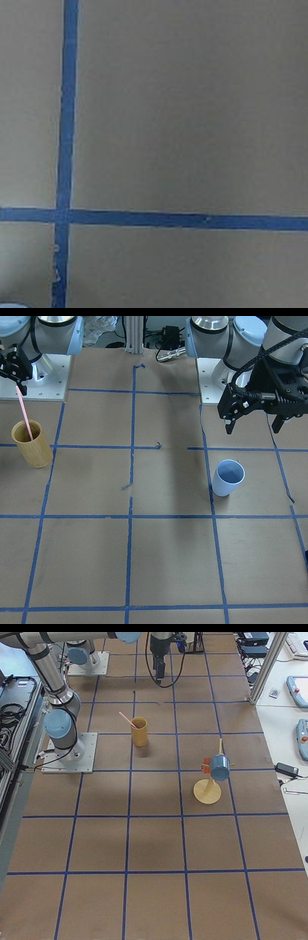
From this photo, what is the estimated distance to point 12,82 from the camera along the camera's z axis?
482 millimetres

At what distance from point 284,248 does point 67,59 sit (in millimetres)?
199

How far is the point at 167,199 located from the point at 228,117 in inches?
2.75

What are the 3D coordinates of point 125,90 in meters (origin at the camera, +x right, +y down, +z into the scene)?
(-0.020, -0.044, 0.493)

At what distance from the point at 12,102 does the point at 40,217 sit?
8.2 cm

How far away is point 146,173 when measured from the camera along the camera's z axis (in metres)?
0.494

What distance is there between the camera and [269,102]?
507 mm

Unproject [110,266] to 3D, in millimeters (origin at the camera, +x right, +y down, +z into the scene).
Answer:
(-30, 78, 489)

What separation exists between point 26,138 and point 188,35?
13.2 centimetres

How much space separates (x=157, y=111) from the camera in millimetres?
496

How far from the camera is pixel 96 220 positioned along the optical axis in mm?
488

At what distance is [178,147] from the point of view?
0.497 m

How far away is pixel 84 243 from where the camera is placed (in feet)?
1.598

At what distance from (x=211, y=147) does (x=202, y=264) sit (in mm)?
81

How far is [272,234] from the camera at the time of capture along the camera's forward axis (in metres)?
0.505

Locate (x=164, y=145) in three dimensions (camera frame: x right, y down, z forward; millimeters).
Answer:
(7, -6, 496)

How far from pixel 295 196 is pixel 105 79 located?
0.154m

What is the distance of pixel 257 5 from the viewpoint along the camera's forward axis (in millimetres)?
507
